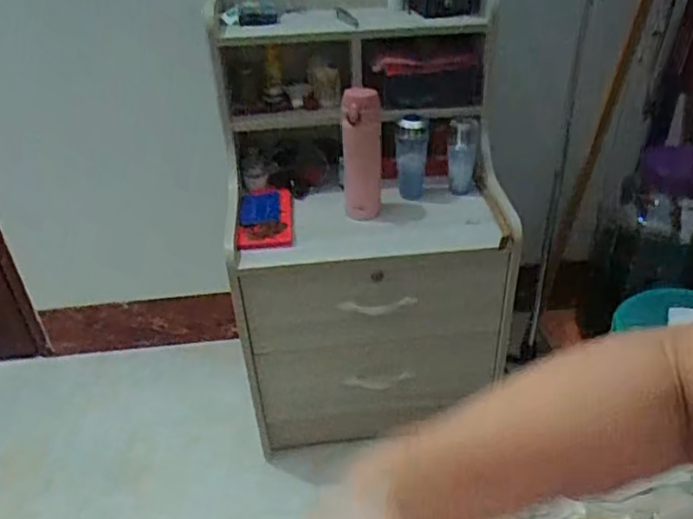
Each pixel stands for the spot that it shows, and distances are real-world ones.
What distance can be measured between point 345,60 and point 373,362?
22.19 inches

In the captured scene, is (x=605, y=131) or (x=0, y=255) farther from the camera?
(x=0, y=255)

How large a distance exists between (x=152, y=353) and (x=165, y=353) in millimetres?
50

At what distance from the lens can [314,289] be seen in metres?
1.071

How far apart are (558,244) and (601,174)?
0.181 metres

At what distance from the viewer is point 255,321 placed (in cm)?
111.6

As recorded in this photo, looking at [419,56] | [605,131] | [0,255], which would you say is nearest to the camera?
[419,56]

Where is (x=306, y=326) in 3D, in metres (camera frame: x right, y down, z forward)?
(-0.073, 0.122, 1.130)

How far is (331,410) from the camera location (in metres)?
1.261

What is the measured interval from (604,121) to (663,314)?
0.413 m

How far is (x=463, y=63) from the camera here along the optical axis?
3.836 ft

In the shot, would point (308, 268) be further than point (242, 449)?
No

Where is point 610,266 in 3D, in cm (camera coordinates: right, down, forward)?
(63.4, 1.7, 148.2)

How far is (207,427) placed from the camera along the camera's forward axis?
1.320 metres

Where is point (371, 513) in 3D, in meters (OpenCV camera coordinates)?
(0.046, 0.475, 1.140)

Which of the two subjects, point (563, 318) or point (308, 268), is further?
point (563, 318)

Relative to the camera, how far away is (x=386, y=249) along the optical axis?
104.5cm

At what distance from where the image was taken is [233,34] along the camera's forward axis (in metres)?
1.086

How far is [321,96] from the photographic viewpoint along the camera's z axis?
1.158 meters

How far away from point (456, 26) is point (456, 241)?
0.391 meters

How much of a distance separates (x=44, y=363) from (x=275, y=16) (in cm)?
108.4

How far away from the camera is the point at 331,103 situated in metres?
1.164

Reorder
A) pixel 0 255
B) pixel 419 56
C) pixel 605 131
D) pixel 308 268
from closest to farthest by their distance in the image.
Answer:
pixel 308 268 → pixel 419 56 → pixel 605 131 → pixel 0 255
